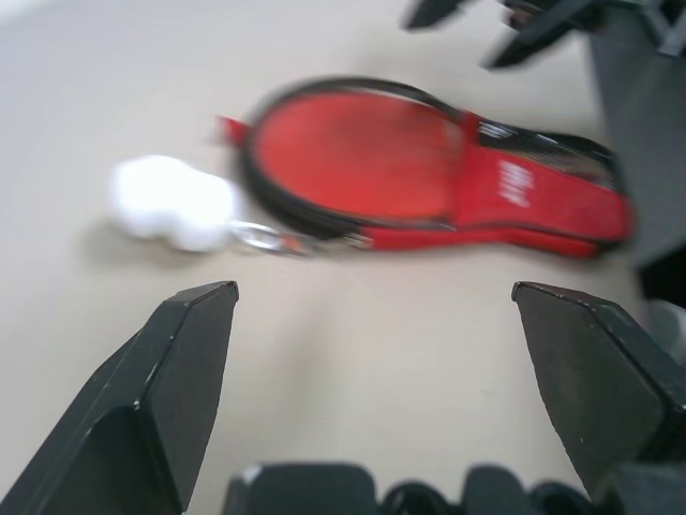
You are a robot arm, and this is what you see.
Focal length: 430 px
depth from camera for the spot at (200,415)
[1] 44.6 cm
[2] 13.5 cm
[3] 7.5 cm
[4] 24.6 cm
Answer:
[3] 7.5 cm
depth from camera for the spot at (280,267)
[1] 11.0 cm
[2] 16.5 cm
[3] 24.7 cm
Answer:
[3] 24.7 cm
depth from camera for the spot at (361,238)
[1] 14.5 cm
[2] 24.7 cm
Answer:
[2] 24.7 cm
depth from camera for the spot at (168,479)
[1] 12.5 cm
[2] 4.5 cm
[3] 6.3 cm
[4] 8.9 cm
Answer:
[3] 6.3 cm
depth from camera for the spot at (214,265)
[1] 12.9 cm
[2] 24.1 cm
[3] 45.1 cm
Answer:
[2] 24.1 cm
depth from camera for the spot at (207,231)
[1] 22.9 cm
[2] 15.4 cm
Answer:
[1] 22.9 cm
